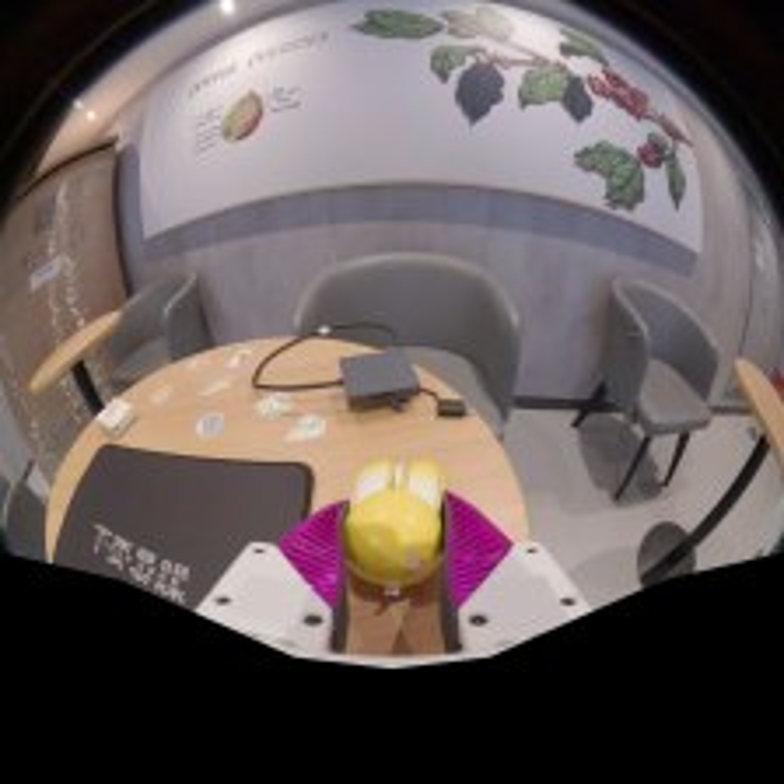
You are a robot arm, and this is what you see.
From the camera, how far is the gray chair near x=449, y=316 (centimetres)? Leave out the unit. 103
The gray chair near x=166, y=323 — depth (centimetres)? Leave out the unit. 104
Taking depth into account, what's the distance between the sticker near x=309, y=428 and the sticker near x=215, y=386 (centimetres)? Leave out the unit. 17
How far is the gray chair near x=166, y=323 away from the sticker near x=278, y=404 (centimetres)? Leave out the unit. 116
